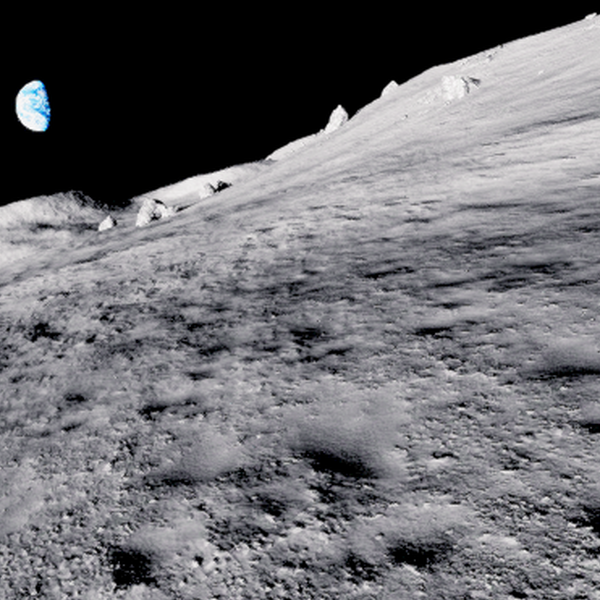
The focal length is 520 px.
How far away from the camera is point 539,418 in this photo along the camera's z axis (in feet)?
15.5

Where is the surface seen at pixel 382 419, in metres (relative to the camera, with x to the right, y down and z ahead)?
(0.84, 1.22, 5.44)

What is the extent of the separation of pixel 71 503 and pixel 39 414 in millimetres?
3638

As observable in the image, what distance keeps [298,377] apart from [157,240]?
102 ft

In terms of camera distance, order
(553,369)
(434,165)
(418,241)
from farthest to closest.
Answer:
(434,165) > (418,241) > (553,369)

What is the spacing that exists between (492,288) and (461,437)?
425 cm

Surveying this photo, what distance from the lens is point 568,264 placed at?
855cm

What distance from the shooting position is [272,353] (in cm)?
834

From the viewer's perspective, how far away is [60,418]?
8147 millimetres

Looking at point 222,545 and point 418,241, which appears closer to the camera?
point 222,545

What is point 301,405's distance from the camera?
627 centimetres

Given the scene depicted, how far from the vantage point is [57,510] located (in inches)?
215

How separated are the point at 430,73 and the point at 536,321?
67.4 meters

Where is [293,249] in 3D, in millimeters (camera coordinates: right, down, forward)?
(-249, -1743, 17563)

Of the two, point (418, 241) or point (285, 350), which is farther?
point (418, 241)

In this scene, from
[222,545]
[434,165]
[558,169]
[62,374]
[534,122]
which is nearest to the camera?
[222,545]

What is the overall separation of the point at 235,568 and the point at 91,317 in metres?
13.8

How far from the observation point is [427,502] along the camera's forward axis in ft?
13.4

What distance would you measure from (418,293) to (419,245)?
4.04 meters

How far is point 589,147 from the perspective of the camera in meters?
18.5

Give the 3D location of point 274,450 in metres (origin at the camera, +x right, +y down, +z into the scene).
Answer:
(-0.28, 1.54, 5.43)

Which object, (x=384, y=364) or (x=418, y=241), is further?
(x=418, y=241)

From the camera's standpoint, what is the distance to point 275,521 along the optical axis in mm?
4342
